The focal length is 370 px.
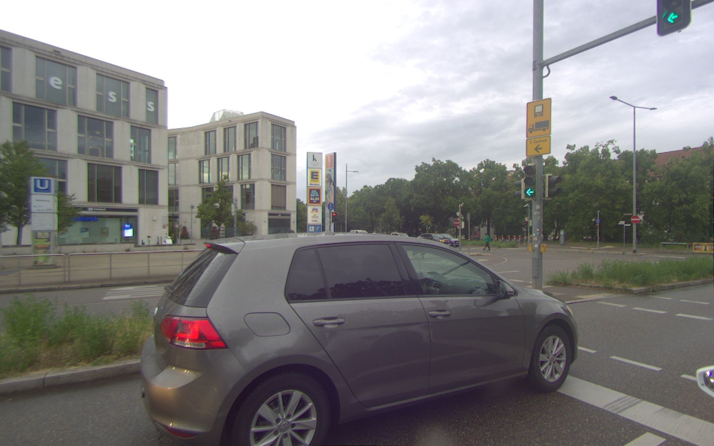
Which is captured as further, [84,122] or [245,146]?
[245,146]

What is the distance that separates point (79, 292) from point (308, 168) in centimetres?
3042

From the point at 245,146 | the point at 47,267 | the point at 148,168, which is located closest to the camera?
the point at 47,267

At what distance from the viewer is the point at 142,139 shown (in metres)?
39.7

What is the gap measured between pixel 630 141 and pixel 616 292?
2618 cm

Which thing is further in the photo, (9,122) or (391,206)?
(391,206)

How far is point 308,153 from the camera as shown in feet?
128

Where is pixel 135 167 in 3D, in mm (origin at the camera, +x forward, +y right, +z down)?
(35918, -21940, -5475)

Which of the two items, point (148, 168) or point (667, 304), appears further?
point (148, 168)

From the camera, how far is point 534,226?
177 feet

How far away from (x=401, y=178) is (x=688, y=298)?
64.7 meters

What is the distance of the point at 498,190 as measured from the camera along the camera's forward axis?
2265 inches

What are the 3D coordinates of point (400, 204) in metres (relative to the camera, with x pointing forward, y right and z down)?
(68.64, 7.64, -3.71)

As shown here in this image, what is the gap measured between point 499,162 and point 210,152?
4562 cm

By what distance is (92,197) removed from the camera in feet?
109

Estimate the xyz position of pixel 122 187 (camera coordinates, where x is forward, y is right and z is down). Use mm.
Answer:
(34919, -22614, -3523)

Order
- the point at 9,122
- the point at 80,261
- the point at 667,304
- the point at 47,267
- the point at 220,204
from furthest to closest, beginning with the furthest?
the point at 9,122 → the point at 220,204 → the point at 80,261 → the point at 47,267 → the point at 667,304

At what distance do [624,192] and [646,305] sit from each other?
4805 cm

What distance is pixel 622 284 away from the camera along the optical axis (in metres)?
9.74

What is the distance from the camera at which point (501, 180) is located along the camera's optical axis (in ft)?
201

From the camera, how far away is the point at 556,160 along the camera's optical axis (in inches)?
2151

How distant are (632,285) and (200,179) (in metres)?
55.1

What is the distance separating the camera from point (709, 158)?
151 ft
